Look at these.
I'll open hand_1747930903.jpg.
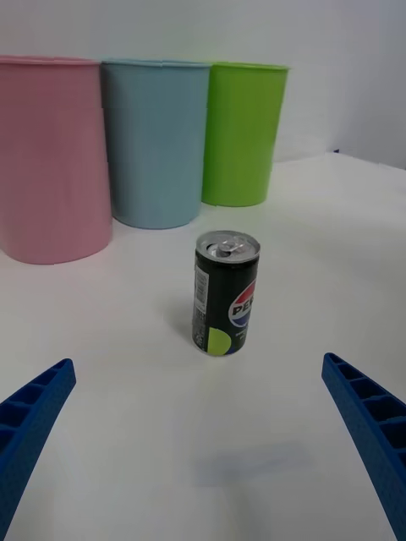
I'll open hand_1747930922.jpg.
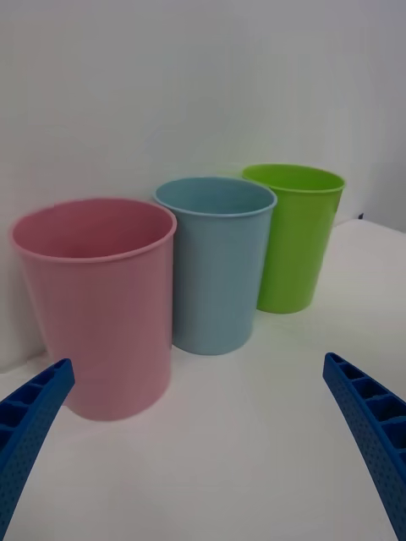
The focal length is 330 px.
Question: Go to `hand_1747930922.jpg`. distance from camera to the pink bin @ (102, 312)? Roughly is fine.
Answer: approximately 314 mm

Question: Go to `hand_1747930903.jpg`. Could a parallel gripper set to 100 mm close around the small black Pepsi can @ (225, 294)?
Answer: yep

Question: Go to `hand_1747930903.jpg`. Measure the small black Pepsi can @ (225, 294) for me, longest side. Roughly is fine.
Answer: approximately 116 mm

